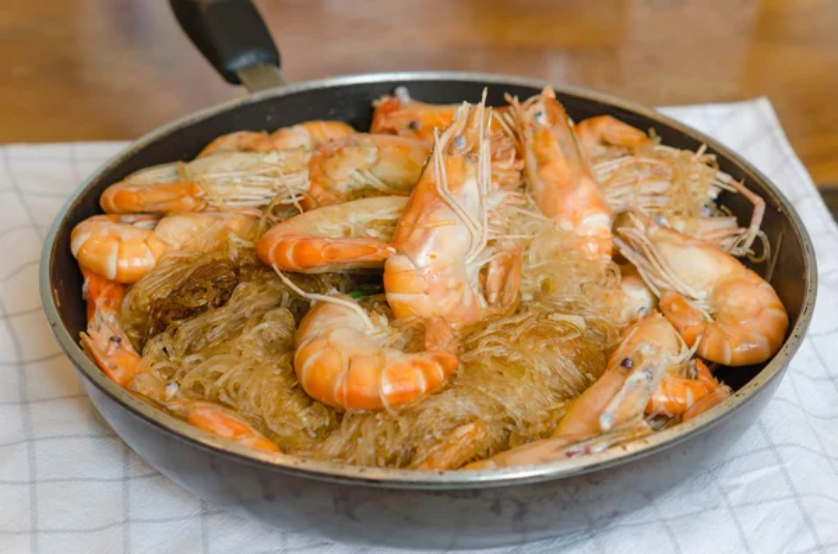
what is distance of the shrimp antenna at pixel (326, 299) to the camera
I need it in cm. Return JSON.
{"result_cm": 51.6}
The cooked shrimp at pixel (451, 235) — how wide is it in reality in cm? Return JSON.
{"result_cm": 4.6}
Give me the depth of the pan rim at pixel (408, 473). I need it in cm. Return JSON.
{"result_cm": 44.9}
